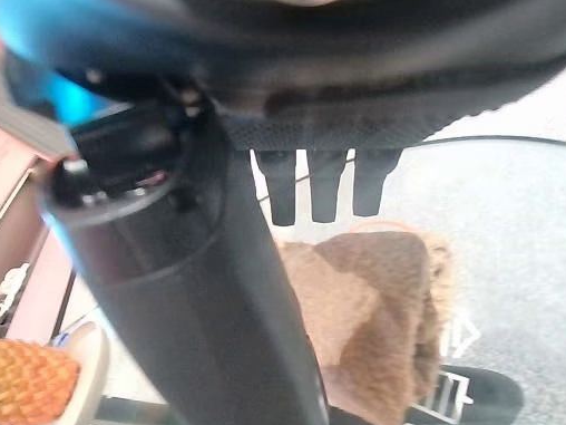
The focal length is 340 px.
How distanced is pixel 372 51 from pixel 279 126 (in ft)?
0.06

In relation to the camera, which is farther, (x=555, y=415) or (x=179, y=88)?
(x=555, y=415)

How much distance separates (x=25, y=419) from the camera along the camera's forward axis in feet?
1.10

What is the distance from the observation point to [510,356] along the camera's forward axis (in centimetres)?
40.5

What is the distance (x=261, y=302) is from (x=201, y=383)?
1.9 cm

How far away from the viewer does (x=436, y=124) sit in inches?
2.49

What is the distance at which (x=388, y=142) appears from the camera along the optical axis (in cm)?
6.8

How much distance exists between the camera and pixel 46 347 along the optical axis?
38.4 cm

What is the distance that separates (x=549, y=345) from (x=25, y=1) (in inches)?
20.85

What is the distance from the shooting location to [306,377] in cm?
7.2

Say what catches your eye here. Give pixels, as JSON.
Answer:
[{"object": "pineapple", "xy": [1, 382]}, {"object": "cloth", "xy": [379, 321]}]

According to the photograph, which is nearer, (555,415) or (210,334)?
(210,334)

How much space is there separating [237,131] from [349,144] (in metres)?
0.02

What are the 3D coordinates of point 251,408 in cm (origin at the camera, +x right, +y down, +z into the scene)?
(-0.7, 4.0, 6.5)

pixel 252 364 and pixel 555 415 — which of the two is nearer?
pixel 252 364

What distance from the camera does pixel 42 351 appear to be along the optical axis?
37.6 centimetres

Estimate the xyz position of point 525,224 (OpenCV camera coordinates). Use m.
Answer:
(0.358, 0.018, 0.482)

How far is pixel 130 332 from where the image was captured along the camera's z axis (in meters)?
0.06
